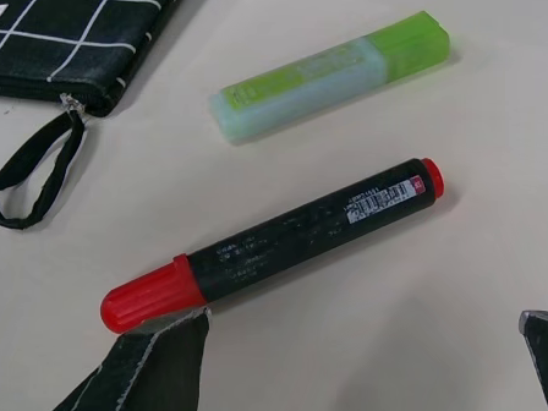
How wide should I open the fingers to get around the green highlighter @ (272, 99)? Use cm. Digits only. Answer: 2.3
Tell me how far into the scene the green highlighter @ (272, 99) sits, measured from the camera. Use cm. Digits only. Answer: 20.9
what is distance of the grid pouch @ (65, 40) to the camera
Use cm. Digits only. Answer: 23.7
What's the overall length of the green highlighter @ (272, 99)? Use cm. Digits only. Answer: 11.4
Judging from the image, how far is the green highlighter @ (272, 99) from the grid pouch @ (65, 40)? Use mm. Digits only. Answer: 116
